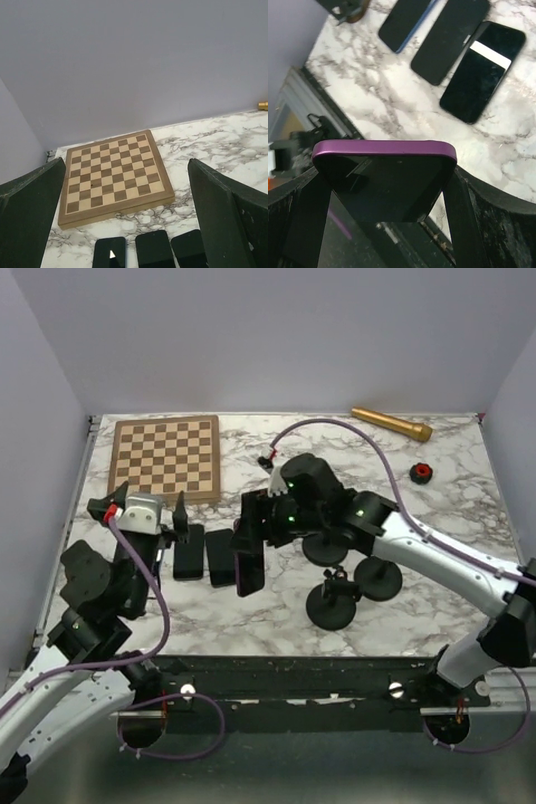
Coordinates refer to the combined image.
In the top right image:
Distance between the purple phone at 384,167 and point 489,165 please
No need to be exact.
roughly 27 centimetres
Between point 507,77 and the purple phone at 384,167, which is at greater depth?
point 507,77
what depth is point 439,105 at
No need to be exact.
roughly 37 centimetres
